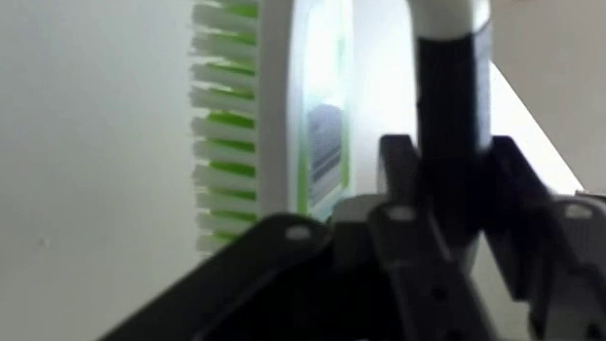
Could you figure out which of the surface at [99, 92] and the surface at [239, 109] is farther away?
Answer: the surface at [99, 92]
Which is farther away in this picture, the surface at [262, 203] or the surface at [97, 57]?
Answer: the surface at [97, 57]
Could you estimate how far the surface at [208, 146] is from the camera?
Answer: 177 millimeters
